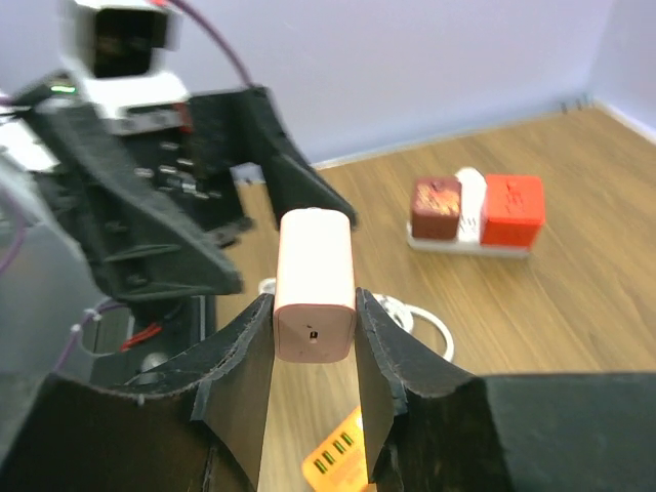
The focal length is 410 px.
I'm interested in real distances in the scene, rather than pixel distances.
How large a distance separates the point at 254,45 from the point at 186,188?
0.440 m

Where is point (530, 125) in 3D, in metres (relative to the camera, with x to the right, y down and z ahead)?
(0.353, -0.218, 0.709)

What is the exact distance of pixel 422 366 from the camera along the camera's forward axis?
3.13 inches

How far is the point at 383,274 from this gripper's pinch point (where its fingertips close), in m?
0.370

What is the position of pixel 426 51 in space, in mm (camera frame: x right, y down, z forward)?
(159, -325, 663)

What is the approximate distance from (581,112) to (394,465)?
838 mm

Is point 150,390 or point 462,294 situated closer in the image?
point 150,390

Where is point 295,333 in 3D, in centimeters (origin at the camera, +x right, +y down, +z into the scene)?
(-1.2, 2.8, 13.7)

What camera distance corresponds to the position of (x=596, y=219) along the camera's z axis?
53.1 cm

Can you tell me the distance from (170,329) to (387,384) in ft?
1.515

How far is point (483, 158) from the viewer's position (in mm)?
657

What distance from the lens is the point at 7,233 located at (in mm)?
659

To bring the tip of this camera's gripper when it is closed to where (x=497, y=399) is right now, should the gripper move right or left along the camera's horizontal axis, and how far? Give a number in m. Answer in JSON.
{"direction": "right", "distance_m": 0.019}

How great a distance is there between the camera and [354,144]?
0.749 metres

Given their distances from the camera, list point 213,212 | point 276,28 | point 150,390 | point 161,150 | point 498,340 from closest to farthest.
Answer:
point 150,390
point 161,150
point 213,212
point 498,340
point 276,28

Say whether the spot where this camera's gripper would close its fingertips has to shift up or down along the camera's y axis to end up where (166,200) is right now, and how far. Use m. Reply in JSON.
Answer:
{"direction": "up", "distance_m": 0.042}

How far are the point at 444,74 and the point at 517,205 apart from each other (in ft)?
1.180

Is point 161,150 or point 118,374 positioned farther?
point 118,374

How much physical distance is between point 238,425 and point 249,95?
0.225 m

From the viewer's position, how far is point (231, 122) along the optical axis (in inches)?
10.49

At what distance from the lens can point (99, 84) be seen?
0.737ft

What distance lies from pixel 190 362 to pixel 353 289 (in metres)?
0.063

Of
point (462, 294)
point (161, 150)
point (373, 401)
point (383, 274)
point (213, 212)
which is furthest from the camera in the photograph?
point (383, 274)

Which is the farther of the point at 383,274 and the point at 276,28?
the point at 276,28

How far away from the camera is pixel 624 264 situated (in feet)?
1.558

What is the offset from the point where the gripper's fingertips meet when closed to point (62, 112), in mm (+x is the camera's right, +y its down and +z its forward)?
(-120, -83, 38)

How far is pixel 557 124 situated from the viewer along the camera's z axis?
701 millimetres
